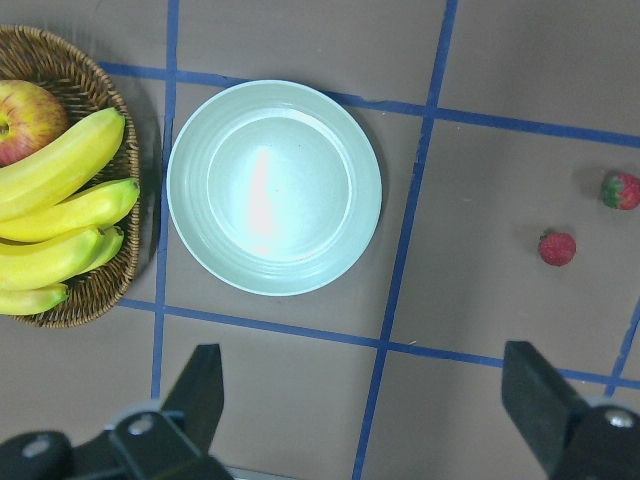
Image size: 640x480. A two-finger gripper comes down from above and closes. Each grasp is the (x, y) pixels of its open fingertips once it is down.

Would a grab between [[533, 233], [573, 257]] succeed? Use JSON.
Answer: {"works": true}

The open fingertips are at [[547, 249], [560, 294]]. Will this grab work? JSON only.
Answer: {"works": false, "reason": "finger_hits_object"}

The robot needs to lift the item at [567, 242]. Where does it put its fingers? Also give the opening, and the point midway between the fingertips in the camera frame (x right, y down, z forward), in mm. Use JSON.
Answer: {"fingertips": [[533, 266], [572, 224]], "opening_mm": 52, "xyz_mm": [211, 7, 439]}

